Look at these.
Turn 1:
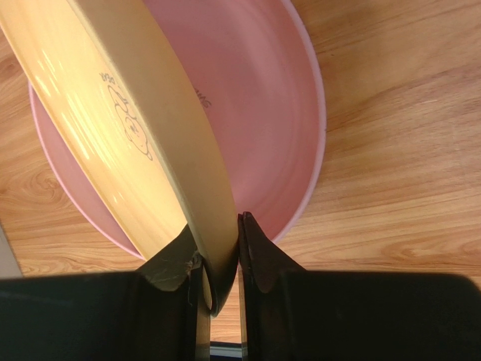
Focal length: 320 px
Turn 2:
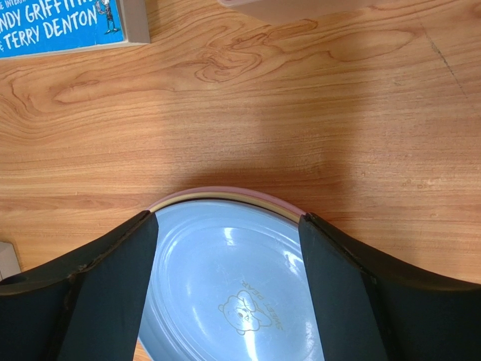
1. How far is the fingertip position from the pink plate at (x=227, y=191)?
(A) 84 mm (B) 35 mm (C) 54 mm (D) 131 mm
C
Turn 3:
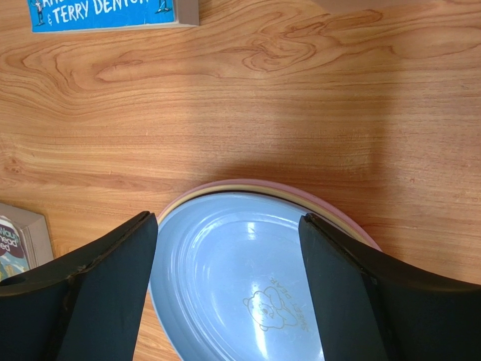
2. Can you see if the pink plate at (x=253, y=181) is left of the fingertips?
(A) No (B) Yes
A
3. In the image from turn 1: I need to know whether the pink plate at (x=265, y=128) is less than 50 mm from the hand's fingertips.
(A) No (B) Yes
A
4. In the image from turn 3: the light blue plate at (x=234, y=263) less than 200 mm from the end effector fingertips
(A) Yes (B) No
A
